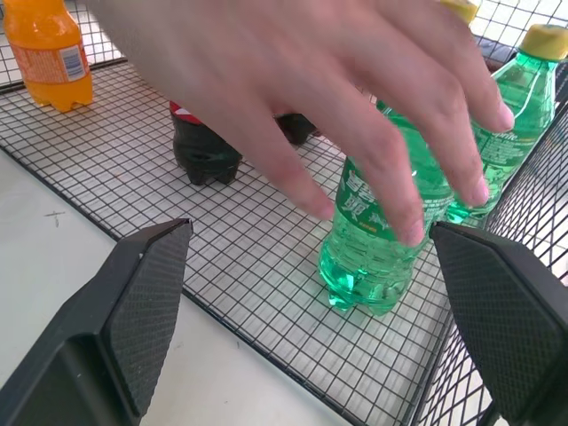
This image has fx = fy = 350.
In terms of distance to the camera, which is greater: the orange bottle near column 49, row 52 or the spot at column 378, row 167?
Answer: The orange bottle near column 49, row 52 is more distant.
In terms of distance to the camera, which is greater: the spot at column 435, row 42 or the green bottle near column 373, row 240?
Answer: The green bottle near column 373, row 240 is more distant.
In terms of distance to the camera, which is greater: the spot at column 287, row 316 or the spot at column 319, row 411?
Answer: The spot at column 287, row 316 is more distant.
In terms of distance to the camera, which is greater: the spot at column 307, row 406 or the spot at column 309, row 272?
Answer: The spot at column 309, row 272 is more distant.
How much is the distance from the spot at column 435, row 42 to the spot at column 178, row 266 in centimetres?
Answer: My estimate is 11cm.
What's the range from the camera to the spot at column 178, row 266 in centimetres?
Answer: Around 9cm.
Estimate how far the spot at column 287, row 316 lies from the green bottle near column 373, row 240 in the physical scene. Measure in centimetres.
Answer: Estimated: 8cm.
